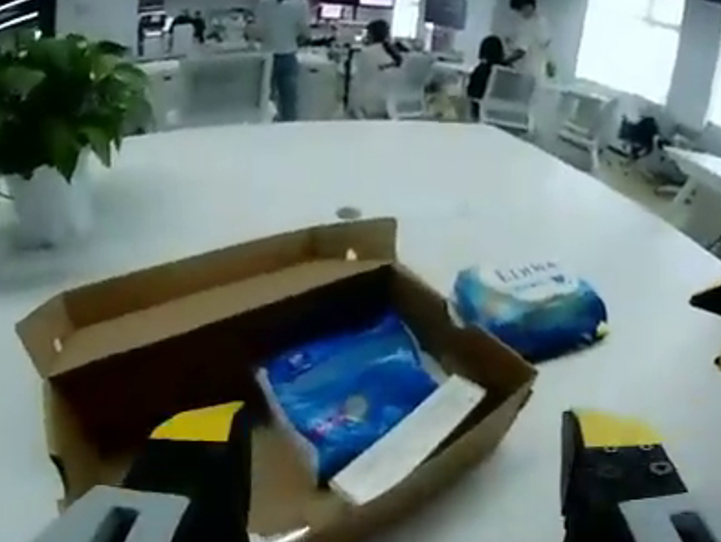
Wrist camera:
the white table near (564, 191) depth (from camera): 29.6 inches
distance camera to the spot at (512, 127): 118.2 inches
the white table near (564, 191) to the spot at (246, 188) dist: 25.6 inches
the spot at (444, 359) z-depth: 11.8 inches
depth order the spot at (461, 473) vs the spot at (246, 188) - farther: the spot at (246, 188)
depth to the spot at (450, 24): 129.8 inches
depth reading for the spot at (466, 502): 9.4 inches
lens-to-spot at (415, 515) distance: 9.1 inches
